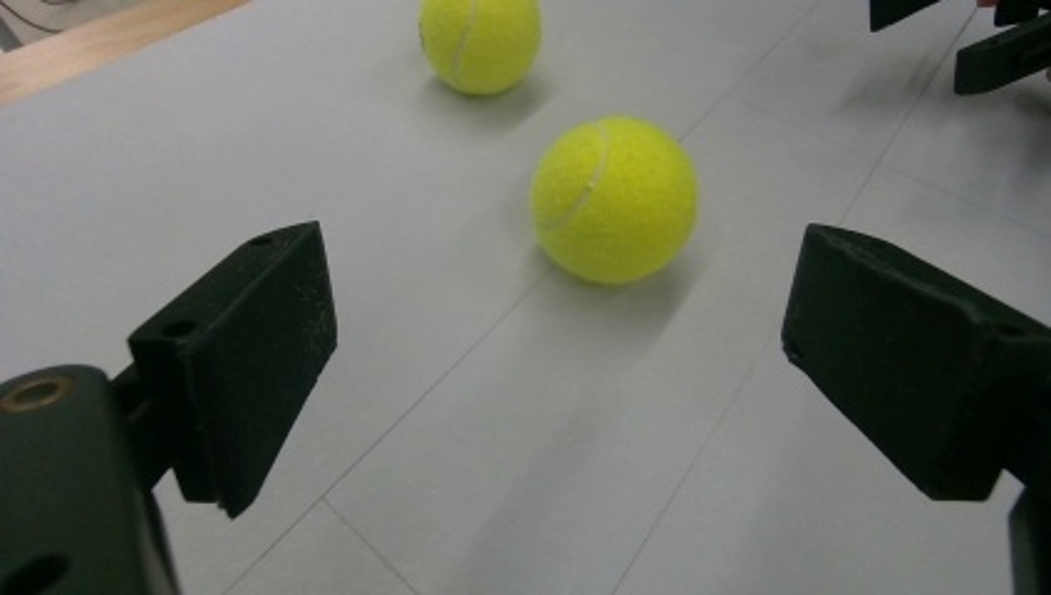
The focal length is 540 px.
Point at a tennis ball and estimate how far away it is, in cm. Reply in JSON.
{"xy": [615, 179], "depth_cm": 19.1}
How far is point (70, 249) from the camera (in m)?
0.23
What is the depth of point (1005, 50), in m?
0.23
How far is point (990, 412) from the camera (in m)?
0.07
